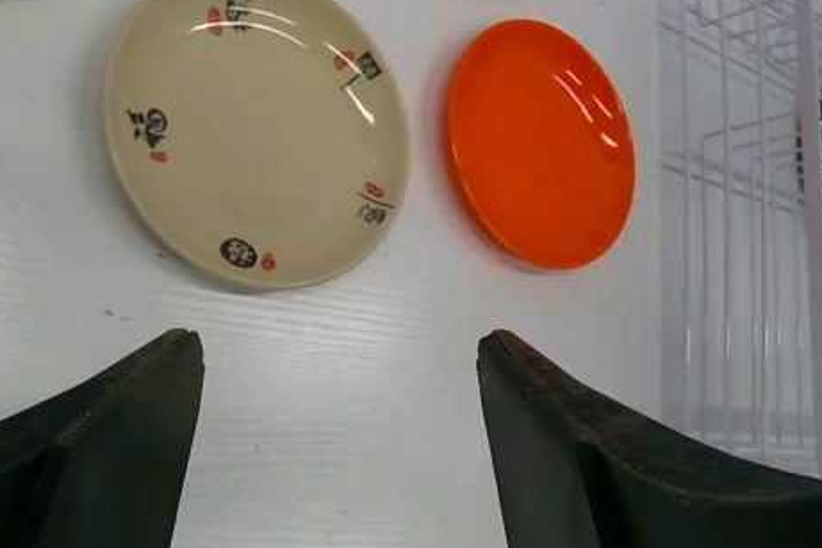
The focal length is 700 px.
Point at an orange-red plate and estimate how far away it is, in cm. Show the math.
Pixel: (542, 150)
Edges: (524, 20), (557, 268)
Size in the image = sqrt((557 - 524)^2 + (268 - 20)^2) = 250 px
Real size: about 14.7 cm
Depth = focal length * real size / size in the image = 700 * 14.7 / 250 = 41.2 cm
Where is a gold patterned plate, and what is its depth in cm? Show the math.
Pixel: (257, 115)
Edges: (137, 8), (375, 247)
Size in the image = sqrt((375 - 137)^2 + (247 - 8)^2) = 337 px
Real size: about 14.8 cm
Depth = focal length * real size / size in the image = 700 * 14.8 / 337 = 30.7 cm
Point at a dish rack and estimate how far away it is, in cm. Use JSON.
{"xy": [796, 313], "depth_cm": 55.3}
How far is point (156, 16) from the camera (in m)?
0.298
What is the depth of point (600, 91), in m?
0.441
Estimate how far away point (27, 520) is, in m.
0.077
